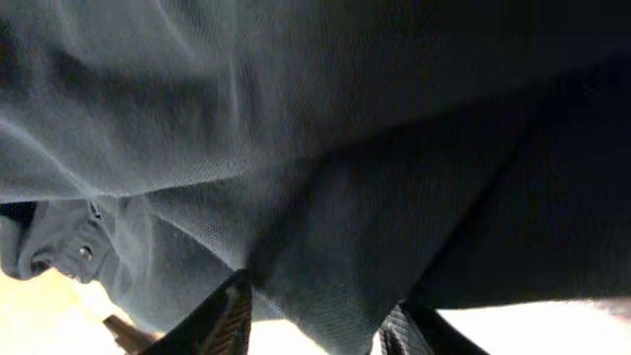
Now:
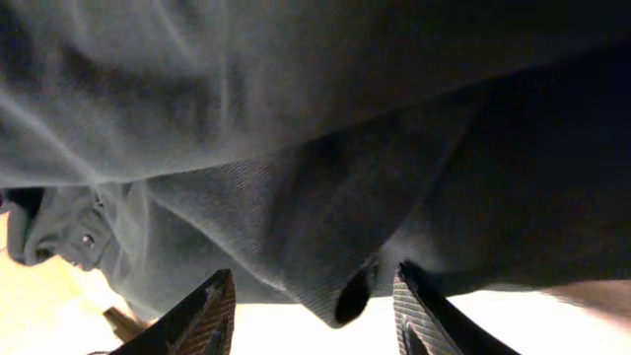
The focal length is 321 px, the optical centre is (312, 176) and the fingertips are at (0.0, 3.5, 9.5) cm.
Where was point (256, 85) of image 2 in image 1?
[273, 86]
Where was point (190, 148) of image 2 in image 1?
[197, 158]
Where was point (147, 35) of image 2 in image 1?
[143, 33]
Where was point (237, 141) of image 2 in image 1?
[251, 149]
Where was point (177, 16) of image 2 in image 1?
[176, 11]
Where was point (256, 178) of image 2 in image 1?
[266, 192]
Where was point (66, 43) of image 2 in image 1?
[54, 47]
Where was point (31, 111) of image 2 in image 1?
[17, 122]
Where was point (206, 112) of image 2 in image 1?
[213, 118]
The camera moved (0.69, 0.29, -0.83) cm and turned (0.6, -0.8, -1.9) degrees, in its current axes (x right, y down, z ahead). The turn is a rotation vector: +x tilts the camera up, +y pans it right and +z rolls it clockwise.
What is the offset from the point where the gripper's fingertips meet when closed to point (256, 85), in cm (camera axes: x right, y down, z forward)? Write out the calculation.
Match in image 1: (273, 86)
Lens distortion: small
Corrected for the turn = (273, 86) rotated by (-0.6, 0.8, 1.9) degrees = (281, 89)
Disparity in x = 281 - 256 = 25 px
Pixels from centre = 281 - 312 = -31 px
Depth = (focal length · move right - pixels from centre · move ahead) / disparity = (321 · 0.69 - (-31) · (-0.83)) / 25 = (221.49 - 25.73) / 25 = 195.76 / 25 = 7.8 cm
Right of the camera = (x - centre x) · depth / focal length = (256 - 312) · 7.8 / 321 = -1.4 cm
Down from the camera = (y - centre y) · depth / focal length = (85 - 176) · 7.8 / 321 = -2.2 cm
Offset = (right, down, depth) - fingertips = (-1.4, -2.2, 7.8) - (0.0, 3.5, 9.5) = (-1.4, -5.7, -1.7) cm
Between the fingers? no
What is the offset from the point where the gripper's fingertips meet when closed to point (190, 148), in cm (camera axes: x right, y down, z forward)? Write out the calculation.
Match in image 1: (197, 158)
Lens distortion: small
Corrected for the turn = (197, 158) rotated by (-0.6, 0.8, 1.9) degrees = (203, 158)
Disparity in x = 203 - 190 = 13 px
Pixels from centre = 203 - 312 = -109 px
Depth = (focal length · move right - pixels from centre · move ahead) / disparity = (321 · 0.69 - (-109) · (-0.83)) / 13 = (221.49 - 90.47) / 13 = 131.02 / 13 = 10.1 cm
Right of the camera = (x - centre x) · depth / focal length = (190 - 312) · 10.1 / 321 = -3.8 cm
Down from the camera = (y - centre y) · depth / focal length = (148 - 176) · 10.1 / 321 = -0.9 cm
Offset = (right, down, depth) - fingertips = (-3.8, -0.9, 10.1) - (0.0, 3.5, 9.5) = (-3.8, -4.4, 0.6) cm
Between the fingers? no
